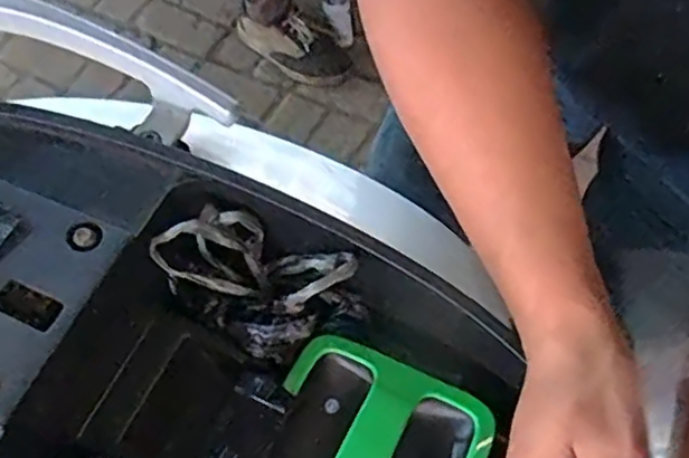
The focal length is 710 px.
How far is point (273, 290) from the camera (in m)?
0.444
